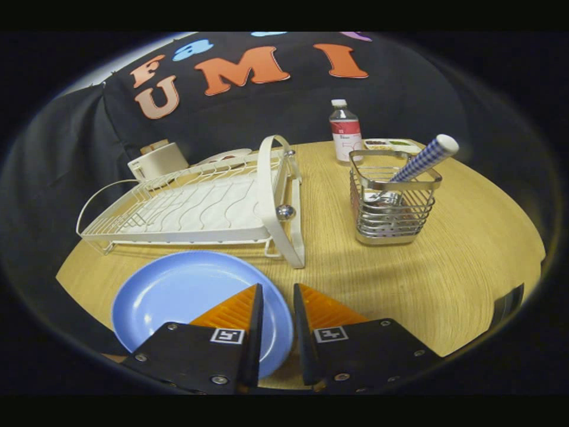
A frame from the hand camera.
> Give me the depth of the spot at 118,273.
24.7 cm
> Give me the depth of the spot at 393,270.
17.7 cm
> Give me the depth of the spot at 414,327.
11.3 cm
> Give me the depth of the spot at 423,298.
13.6 cm
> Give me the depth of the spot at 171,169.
57.9 cm
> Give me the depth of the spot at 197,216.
33.9 cm
